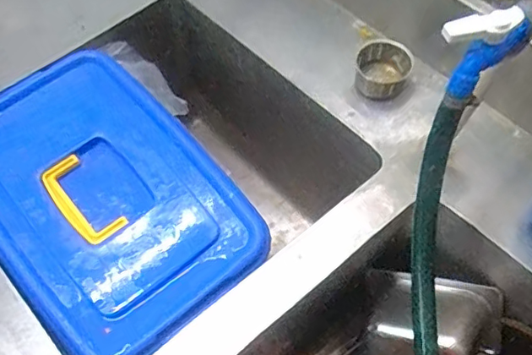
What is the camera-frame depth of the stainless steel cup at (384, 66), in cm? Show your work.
Edge pixels: (384, 38), (384, 100)
Actual span parallel to the image plane ≈ 8.4 cm
Span in pixels = 100 − 38 = 62 px
Focal length ≈ 530 px
Distance from the camera = focal length × actual span / span in pixels = 530 × 8.4 / 62 = 71.8 cm
